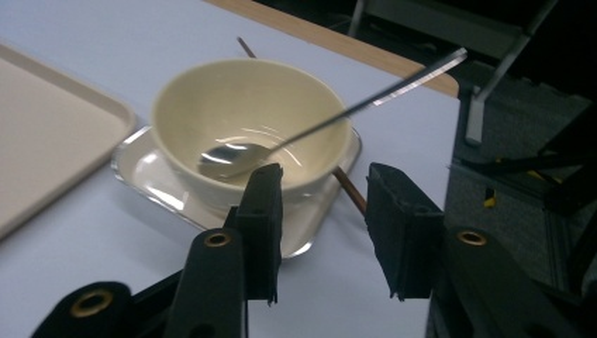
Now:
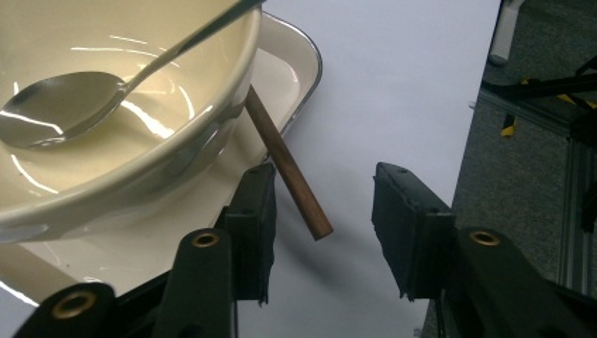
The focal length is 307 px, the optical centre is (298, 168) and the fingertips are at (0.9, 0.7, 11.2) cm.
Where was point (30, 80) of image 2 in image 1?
[221, 142]
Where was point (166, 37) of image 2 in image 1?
[288, 130]
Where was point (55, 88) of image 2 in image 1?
[230, 148]
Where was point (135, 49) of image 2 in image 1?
[271, 134]
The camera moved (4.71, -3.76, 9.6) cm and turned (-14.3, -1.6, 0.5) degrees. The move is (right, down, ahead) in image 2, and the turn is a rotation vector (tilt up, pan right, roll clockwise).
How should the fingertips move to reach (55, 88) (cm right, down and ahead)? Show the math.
In image 1: (230, 148)
Lens distortion: small
With the camera's turn undone = (230, 148) rotated by (14.3, 1.6, -0.5) degrees = (235, 69)
Disparity in x = 235 − 55 = 180 px
Pixels from centre = 235 − 298 = -63 px
Depth = (focal length × move right − pixels from centre × move ahead) ÷ disparity = (307 × 4.71 − (-63) × 9.6) ÷ 180 = (1445.97 − (-604.8)) ÷ 180 = 2050.77 ÷ 180 = 11.4 cm
Right of the camera = (x − centre x) × depth ÷ focal length = (55 − 298) × 11.4 ÷ 307 = -9.0 cm
Down from the camera = (y − centre y) × depth ÷ focal length = (88 − 168) × 11.4 ÷ 307 = -3.0 cm
From the fingertips = (right, down, depth) − fingertips = (-9.0, -3.0, 11.4) − (0.9, 0.7, 11.2) = (-9.9, -3.7, 0.2) cm
Between the fingers? no
